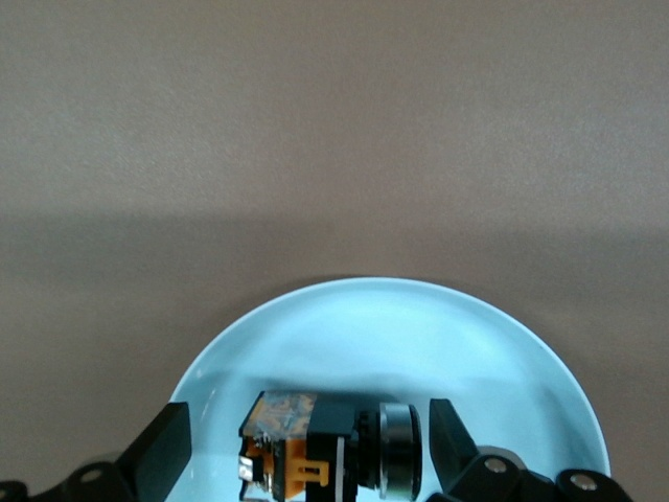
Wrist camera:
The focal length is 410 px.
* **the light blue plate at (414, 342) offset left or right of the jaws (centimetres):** right 4
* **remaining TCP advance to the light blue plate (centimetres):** 1
